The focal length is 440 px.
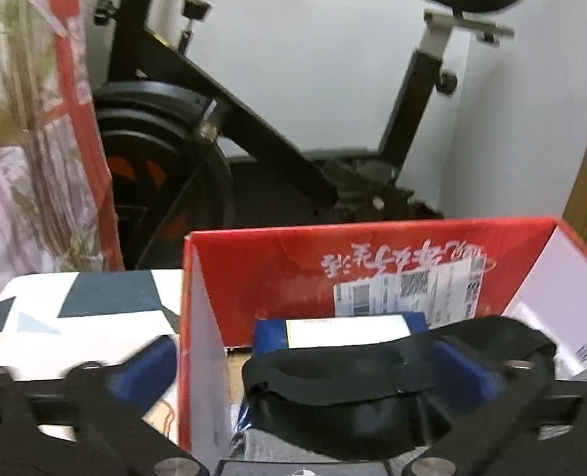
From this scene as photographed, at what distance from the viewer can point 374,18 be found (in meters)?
0.965

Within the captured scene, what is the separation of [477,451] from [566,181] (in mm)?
825

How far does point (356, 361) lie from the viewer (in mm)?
275

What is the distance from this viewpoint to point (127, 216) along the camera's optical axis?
0.870m

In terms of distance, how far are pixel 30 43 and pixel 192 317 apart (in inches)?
16.92

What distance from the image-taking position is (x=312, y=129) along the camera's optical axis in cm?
111.4

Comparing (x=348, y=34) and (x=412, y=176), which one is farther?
(x=412, y=176)

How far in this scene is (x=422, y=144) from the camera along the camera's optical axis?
119.5 cm

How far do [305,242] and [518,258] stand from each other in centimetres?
18.5

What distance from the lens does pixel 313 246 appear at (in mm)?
295

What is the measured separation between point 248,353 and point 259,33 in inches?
33.37

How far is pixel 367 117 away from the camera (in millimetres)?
1110

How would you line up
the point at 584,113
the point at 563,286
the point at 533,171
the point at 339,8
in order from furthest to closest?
the point at 339,8 > the point at 533,171 > the point at 584,113 > the point at 563,286

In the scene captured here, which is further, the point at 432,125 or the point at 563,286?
the point at 432,125

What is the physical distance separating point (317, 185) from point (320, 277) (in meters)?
0.595

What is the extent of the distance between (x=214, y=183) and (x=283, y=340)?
0.611 meters

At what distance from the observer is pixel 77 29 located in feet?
1.825

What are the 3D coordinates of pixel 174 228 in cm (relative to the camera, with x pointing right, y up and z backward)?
(-25.3, 2.1, -90.4)

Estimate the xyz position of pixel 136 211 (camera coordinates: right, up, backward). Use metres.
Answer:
(-0.327, 0.054, -0.866)

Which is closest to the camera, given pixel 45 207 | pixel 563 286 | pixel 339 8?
pixel 563 286

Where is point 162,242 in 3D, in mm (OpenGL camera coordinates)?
(-285, -10, -921)

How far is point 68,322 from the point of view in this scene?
1.208ft

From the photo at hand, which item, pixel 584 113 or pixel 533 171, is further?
pixel 533 171
